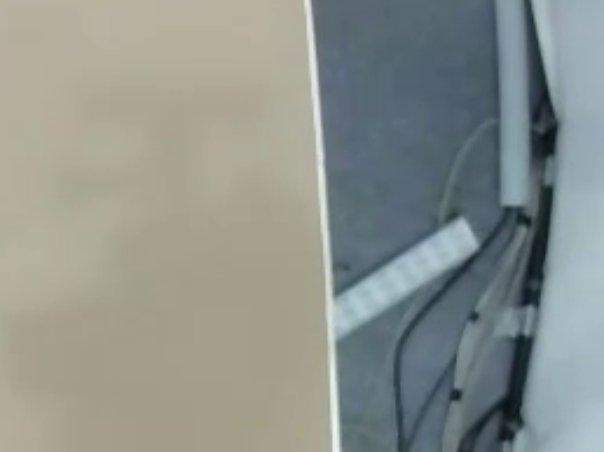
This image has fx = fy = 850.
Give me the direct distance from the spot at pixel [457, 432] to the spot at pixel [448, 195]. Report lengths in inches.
15.7 inches
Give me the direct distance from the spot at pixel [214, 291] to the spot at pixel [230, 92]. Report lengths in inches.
3.8 inches
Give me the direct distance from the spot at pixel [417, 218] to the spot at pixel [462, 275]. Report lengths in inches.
4.9 inches
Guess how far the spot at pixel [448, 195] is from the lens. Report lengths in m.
1.383 meters
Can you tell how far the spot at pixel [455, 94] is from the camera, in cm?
138.2 centimeters
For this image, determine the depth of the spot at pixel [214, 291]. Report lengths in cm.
40.5 centimeters
